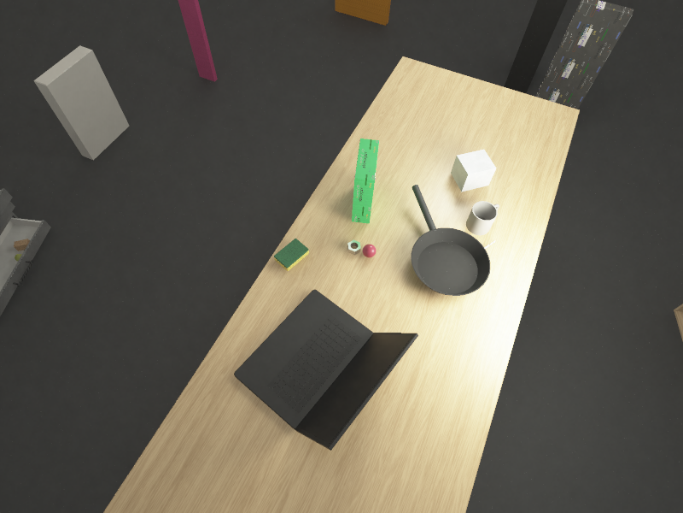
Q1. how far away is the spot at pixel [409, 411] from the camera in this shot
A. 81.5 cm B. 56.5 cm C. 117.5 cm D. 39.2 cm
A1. C. 117.5 cm

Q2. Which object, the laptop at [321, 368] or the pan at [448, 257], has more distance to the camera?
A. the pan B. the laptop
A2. A. the pan

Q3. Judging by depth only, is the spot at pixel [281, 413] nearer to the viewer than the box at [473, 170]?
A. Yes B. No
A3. A. Yes

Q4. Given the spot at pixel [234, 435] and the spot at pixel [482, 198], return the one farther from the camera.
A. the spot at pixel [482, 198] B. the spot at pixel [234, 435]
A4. A. the spot at pixel [482, 198]

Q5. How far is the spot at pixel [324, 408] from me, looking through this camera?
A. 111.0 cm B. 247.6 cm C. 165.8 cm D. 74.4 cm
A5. A. 111.0 cm

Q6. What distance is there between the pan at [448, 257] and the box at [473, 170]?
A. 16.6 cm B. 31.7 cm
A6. B. 31.7 cm

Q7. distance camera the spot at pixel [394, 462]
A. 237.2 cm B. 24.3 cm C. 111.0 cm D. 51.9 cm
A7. C. 111.0 cm

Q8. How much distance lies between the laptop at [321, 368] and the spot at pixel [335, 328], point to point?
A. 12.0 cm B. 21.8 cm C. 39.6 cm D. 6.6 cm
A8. A. 12.0 cm

